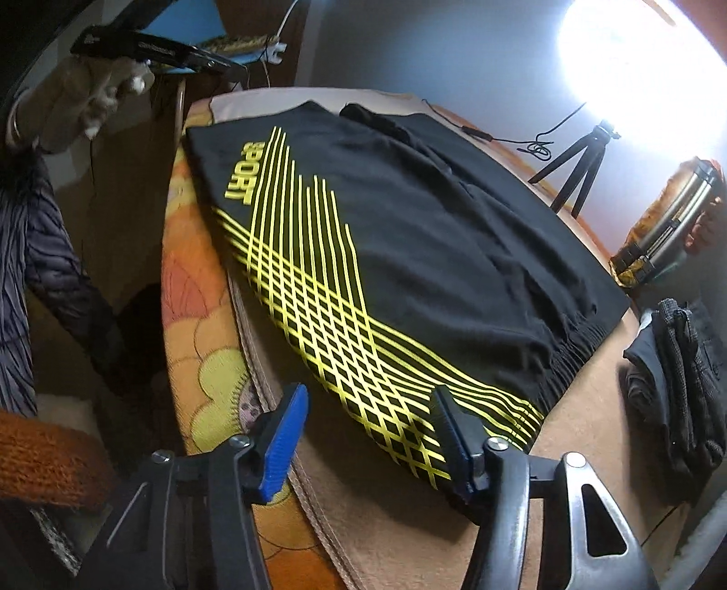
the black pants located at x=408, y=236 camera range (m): 0.215
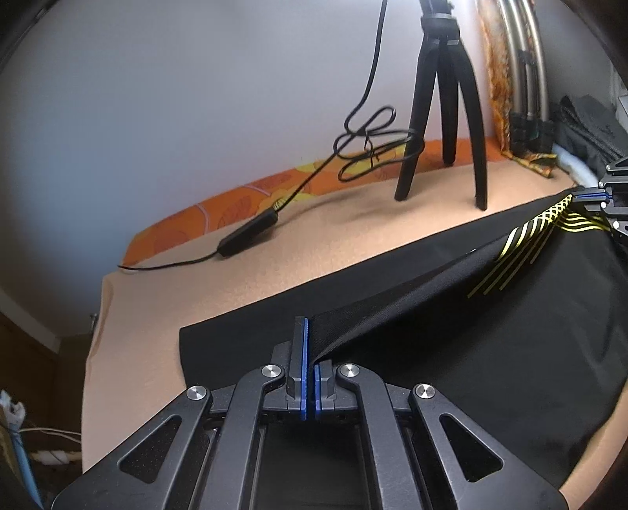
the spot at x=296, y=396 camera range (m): 0.072
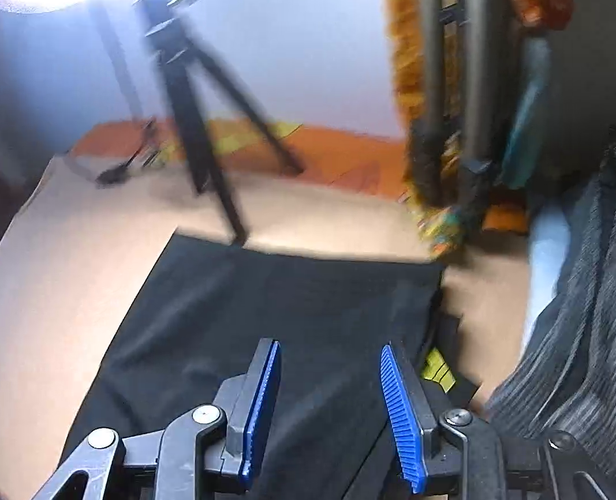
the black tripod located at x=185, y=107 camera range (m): 0.217
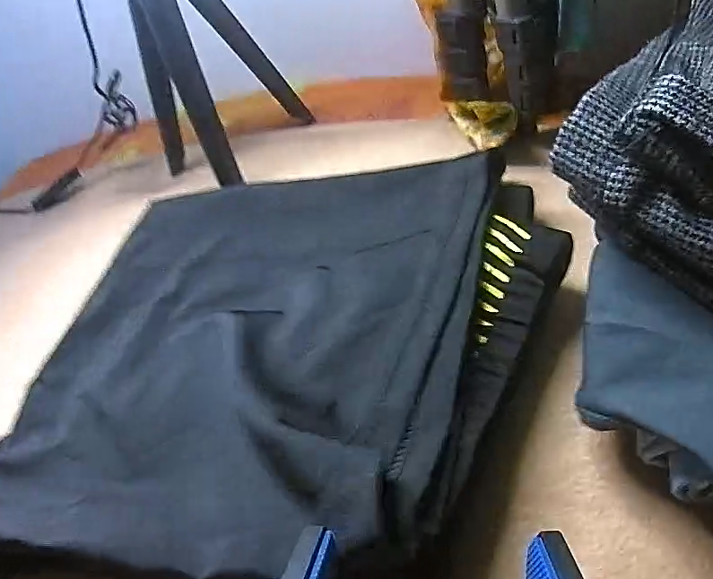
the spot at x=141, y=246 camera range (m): 0.324
